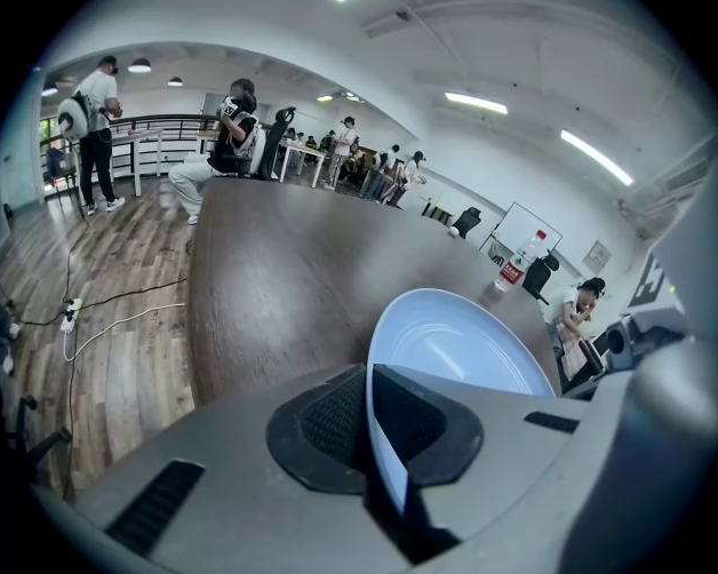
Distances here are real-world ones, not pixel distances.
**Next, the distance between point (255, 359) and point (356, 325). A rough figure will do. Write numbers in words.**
ninety millimetres

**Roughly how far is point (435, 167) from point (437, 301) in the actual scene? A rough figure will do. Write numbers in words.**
five thousand twenty-three millimetres

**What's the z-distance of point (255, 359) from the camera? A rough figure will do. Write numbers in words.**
one hundred three millimetres

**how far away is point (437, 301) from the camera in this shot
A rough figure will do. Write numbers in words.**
one hundred seventy-nine millimetres

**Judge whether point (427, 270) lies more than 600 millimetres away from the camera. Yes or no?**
no

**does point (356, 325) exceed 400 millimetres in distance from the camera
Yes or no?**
no

